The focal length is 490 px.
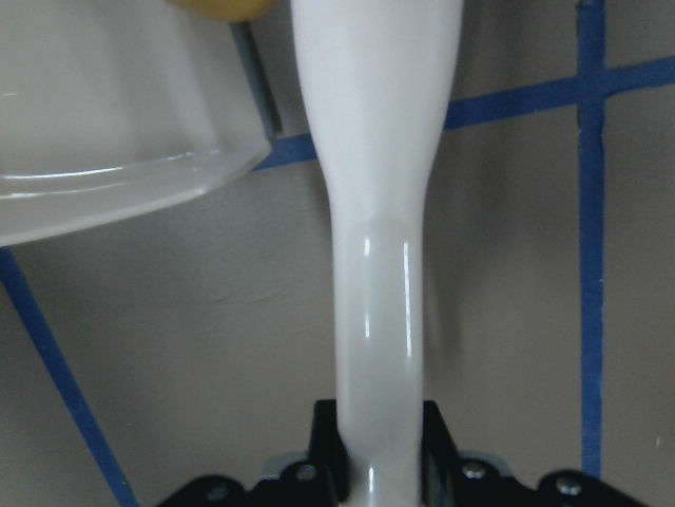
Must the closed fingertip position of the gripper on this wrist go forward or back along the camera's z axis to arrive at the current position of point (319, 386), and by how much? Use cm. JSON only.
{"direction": "forward", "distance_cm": 7.0}

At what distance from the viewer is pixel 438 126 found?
0.12 meters

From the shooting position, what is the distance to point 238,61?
172mm

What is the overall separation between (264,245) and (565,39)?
13.7 centimetres

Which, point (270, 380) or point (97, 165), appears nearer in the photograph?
point (97, 165)

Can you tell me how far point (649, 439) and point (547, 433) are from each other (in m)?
0.05

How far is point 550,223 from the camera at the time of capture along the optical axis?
0.658ft

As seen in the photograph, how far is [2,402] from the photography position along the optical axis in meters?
0.23

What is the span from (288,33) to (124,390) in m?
0.17

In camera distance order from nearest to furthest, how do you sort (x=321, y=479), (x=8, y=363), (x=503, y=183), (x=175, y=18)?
(x=321, y=479), (x=175, y=18), (x=503, y=183), (x=8, y=363)

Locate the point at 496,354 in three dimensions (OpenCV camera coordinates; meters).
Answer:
(0.070, 0.048, 0.224)

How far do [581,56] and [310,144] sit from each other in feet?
0.34

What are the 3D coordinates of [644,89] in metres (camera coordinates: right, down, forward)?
(0.112, -0.060, 0.181)

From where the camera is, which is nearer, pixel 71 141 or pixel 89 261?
pixel 71 141

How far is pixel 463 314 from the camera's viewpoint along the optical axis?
8.49 inches

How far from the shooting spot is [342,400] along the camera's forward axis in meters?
0.12

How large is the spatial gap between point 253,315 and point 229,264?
2.6 cm

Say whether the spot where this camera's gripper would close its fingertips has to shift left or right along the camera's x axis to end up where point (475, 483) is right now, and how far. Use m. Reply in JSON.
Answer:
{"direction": "right", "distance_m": 0.018}

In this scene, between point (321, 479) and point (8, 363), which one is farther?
point (8, 363)

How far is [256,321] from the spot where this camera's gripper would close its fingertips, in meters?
0.08

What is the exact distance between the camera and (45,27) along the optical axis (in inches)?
6.63

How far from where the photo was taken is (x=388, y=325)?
0.390 feet

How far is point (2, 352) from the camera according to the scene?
219mm

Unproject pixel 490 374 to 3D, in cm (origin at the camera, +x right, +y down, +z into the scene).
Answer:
(6.9, 5.8, 22.8)

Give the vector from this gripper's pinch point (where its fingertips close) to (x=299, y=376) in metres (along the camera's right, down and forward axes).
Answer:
(-0.032, -0.001, 0.068)

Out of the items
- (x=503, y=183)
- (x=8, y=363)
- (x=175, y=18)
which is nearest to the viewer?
(x=175, y=18)

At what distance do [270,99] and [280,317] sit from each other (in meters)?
0.09
